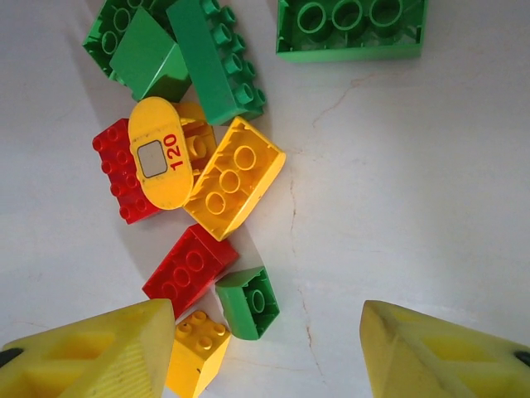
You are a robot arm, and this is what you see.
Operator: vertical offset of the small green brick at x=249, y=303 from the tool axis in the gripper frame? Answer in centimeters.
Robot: 6.2 down
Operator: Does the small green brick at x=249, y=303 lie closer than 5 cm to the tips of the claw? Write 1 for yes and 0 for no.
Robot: 0
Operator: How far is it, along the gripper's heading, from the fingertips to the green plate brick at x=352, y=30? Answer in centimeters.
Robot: 8.9
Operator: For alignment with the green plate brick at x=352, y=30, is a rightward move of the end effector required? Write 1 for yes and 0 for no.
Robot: 1
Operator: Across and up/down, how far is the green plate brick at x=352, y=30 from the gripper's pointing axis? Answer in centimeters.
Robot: 3.6 right, then 7.5 up
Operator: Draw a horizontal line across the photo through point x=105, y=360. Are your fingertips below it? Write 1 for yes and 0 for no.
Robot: 0
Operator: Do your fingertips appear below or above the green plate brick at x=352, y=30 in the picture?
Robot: below
